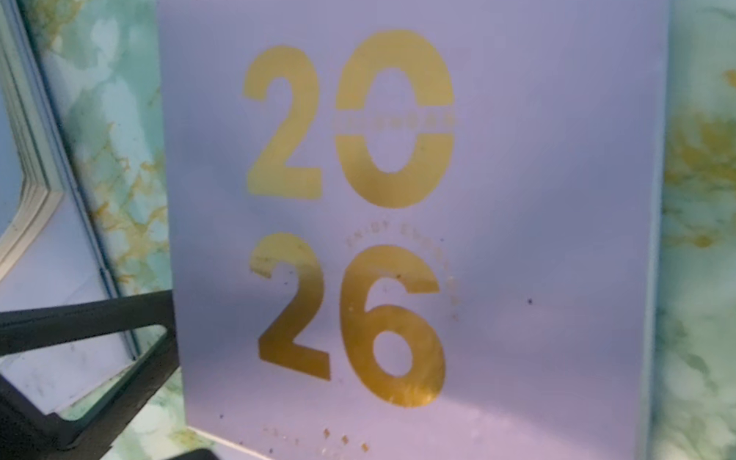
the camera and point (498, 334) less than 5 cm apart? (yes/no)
no

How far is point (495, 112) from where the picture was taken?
around 9.8 cm

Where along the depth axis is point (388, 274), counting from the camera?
around 12.2 cm

